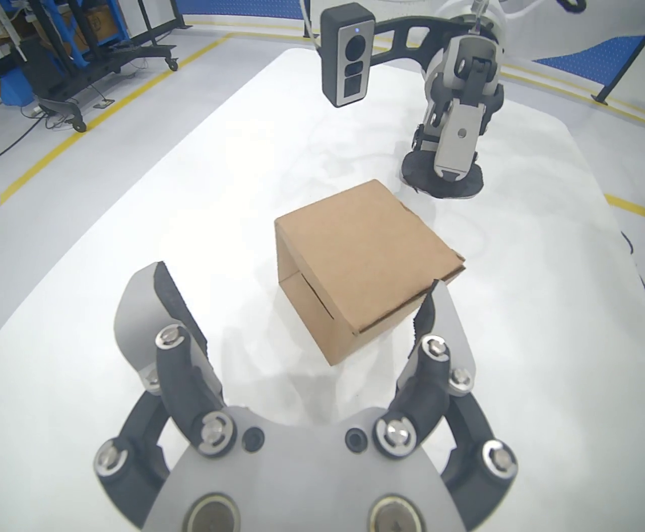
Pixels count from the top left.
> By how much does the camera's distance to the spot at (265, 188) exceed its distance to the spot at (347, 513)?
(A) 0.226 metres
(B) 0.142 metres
A
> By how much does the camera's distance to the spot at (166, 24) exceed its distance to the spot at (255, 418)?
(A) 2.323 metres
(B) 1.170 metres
A
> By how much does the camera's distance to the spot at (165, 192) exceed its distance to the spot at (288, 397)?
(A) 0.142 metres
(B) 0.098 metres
B
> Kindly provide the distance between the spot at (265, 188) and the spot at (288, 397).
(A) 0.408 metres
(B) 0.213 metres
B
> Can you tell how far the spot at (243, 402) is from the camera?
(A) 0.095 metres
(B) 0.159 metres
B
